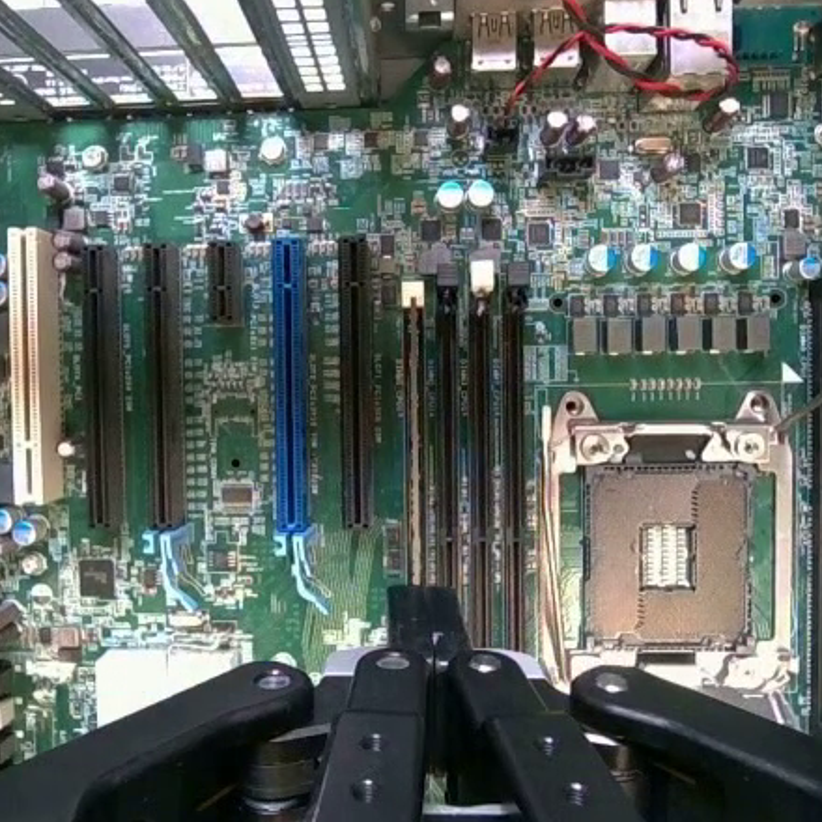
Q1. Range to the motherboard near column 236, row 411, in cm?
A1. 23.8 cm

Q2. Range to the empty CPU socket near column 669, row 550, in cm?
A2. 22.8 cm

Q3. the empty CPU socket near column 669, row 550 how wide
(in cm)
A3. 4.8 cm

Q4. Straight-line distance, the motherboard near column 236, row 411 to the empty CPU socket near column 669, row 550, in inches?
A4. 5.6 in

